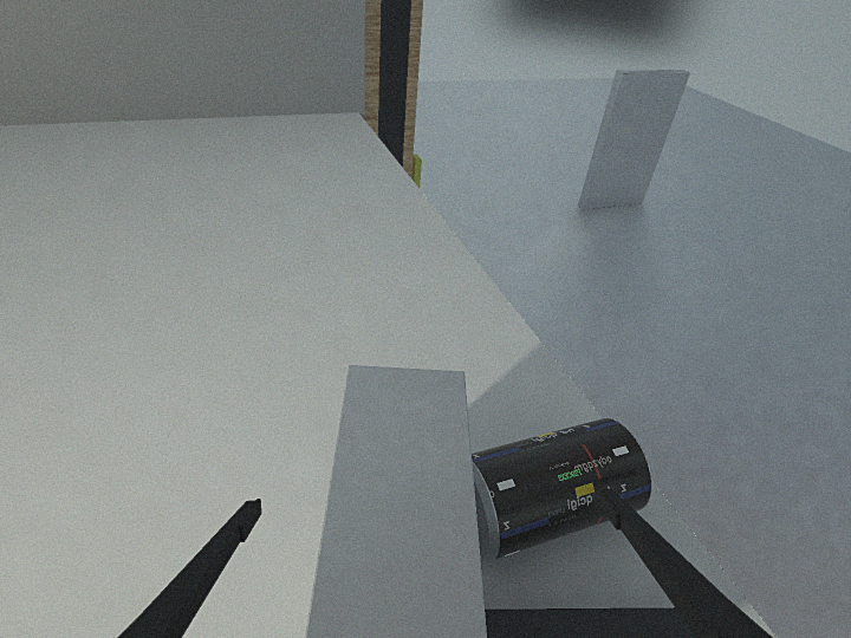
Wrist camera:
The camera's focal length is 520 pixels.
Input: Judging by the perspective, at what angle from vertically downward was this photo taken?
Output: 51°
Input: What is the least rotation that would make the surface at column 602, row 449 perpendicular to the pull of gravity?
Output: 7°
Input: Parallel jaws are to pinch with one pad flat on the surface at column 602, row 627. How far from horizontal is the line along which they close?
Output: 90°
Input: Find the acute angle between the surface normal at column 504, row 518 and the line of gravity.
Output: 46°
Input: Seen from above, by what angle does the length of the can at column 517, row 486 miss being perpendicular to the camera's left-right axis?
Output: 66°
